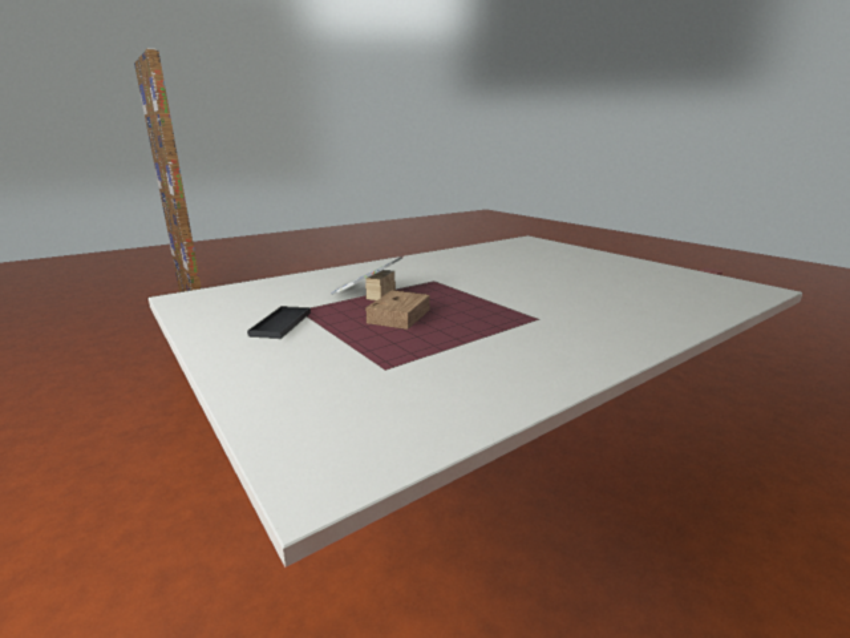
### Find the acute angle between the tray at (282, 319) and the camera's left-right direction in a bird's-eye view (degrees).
81°

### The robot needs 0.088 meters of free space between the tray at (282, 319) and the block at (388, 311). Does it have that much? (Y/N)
Y

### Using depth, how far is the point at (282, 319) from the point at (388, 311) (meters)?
0.250 meters

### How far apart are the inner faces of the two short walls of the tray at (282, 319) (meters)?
0.152 meters

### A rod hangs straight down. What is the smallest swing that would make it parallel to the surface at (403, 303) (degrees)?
88°

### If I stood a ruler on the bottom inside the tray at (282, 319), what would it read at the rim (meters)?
0.012 meters

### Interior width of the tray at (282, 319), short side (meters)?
0.069 meters

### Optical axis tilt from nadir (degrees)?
69°

